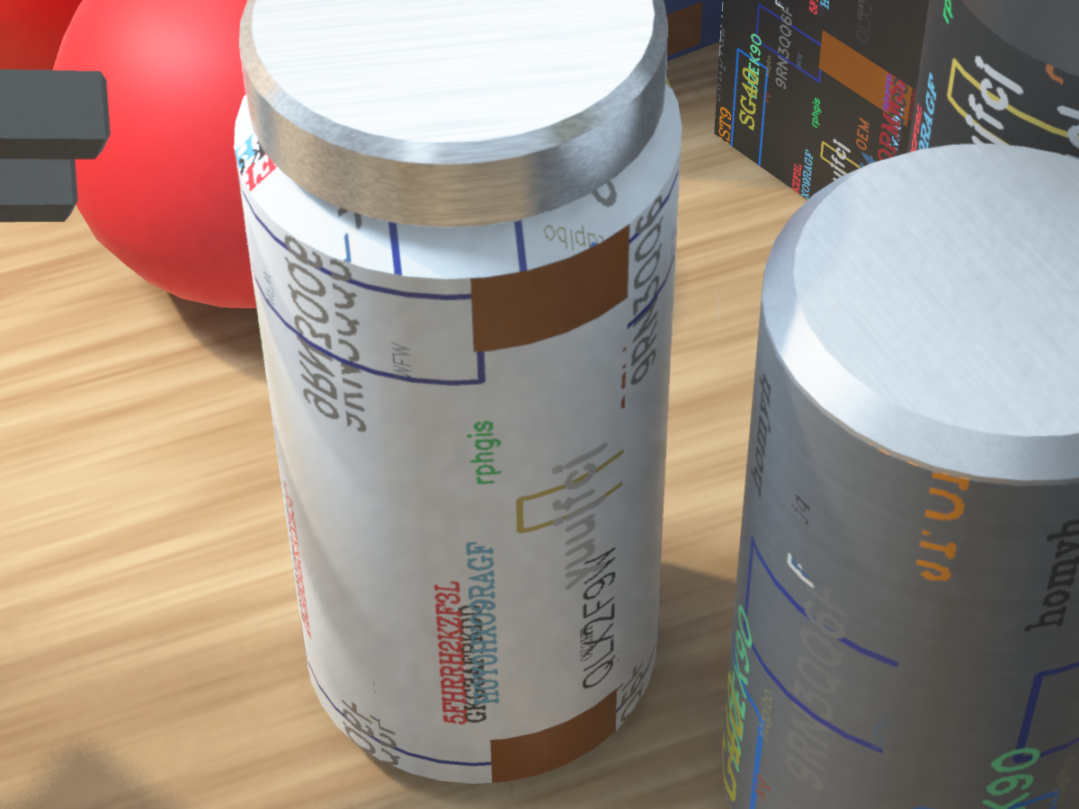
Identify whichever of the point at column 131, row 111 and the jar near column 467, row 360 lies farther from the camera. Answer: the point at column 131, row 111
The point at column 383, row 91 is how far from the camera? A rough figure will do. Answer: roughly 12in
Please compare the point at column 1058, row 733 and the point at column 154, row 80 and say which is nearer to the camera. Answer: the point at column 1058, row 733
How distant is the point at column 1058, row 733 from the point at column 383, row 91? A rough figure will do. Answer: roughly 5in
Tell me the distance from the camera to the point at column 795, row 48. A rough figure will do. Answer: roughly 19in
For this image, determine the depth of the point at column 343, row 672. A rough figure will do. Answer: roughly 15in
